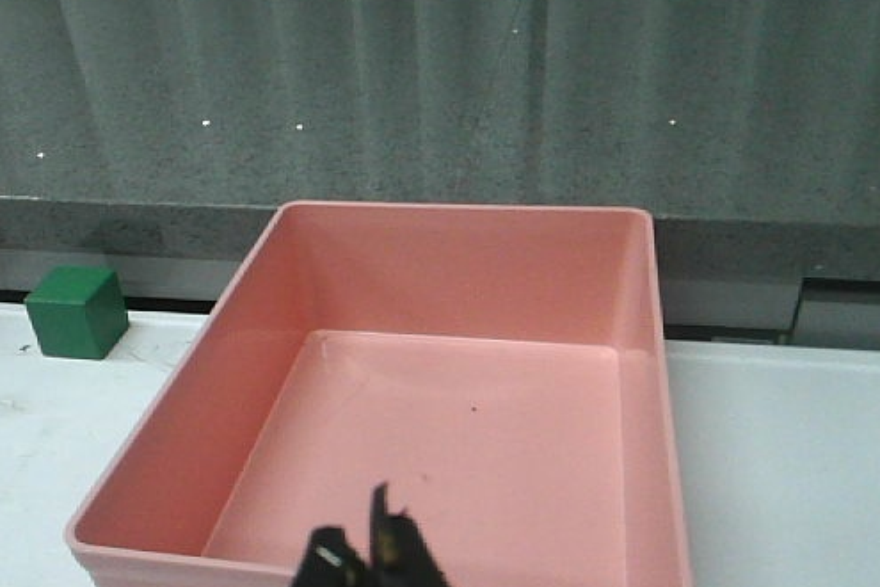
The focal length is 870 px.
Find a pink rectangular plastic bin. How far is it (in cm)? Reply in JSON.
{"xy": [464, 354], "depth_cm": 59.9}
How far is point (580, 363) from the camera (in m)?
0.580
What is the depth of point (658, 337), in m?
0.428
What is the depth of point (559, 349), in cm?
59.5
